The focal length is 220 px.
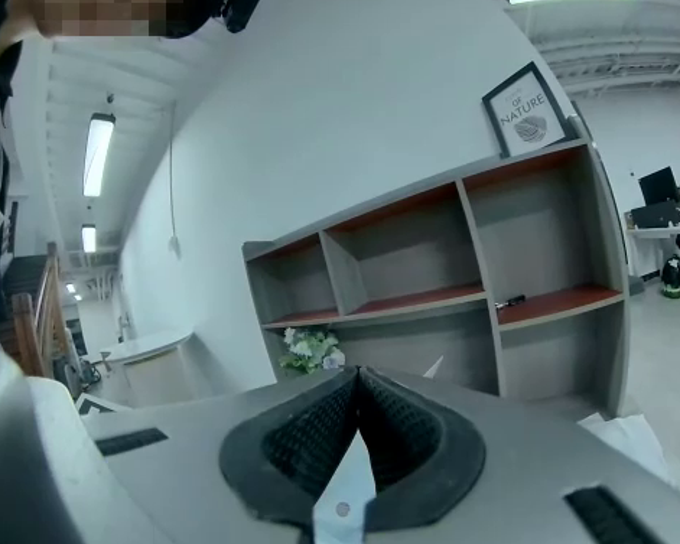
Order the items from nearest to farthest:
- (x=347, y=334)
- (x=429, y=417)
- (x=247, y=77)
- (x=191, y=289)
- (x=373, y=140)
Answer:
(x=429, y=417), (x=373, y=140), (x=347, y=334), (x=247, y=77), (x=191, y=289)

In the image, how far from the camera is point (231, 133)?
865 mm

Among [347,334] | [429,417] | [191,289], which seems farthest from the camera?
[191,289]

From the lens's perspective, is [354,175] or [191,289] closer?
[354,175]

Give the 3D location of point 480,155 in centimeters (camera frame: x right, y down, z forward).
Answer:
(31.2, -26.5, 39.3)

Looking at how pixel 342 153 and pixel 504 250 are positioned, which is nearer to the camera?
pixel 504 250

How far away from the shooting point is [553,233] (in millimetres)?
332

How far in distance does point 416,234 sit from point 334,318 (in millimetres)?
280

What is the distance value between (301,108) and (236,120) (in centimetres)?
43.0

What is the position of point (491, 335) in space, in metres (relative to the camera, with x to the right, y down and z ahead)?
(0.349, 0.153, 0.428)

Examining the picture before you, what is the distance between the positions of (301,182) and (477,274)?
0.58m

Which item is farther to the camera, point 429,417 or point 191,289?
point 191,289

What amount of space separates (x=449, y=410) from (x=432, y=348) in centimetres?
50.7

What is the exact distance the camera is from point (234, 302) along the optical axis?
0.95m

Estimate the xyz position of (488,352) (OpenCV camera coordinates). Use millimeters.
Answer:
(349, 198, 434)

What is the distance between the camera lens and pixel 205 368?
1.28 m

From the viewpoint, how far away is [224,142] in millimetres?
900

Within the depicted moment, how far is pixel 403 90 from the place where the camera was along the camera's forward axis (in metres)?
0.46

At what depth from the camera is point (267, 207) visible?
0.76m

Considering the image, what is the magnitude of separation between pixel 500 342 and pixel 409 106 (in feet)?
1.93

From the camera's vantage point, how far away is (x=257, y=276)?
676mm

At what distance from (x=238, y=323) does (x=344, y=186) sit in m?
0.77

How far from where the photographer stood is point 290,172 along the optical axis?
687 mm
